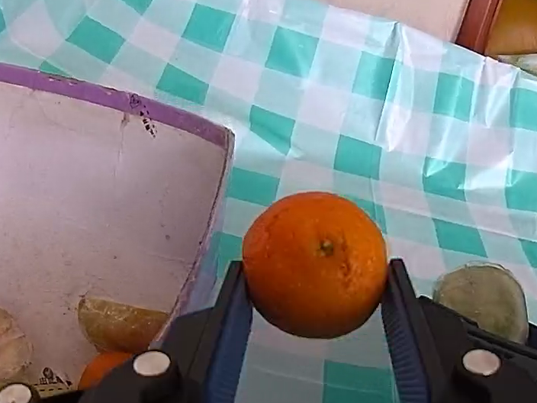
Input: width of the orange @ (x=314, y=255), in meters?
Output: Around 0.034 m
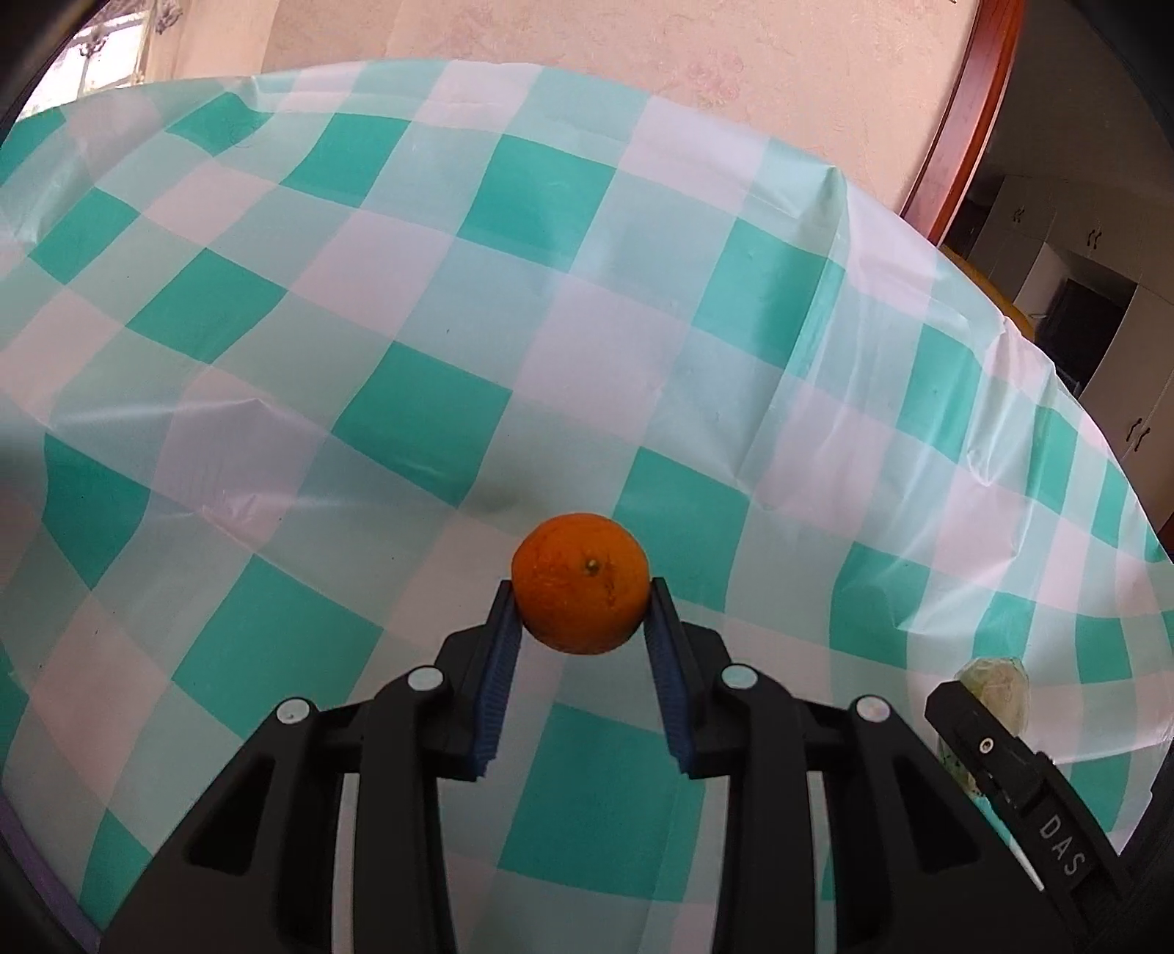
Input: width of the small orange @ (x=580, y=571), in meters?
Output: Around 0.034 m
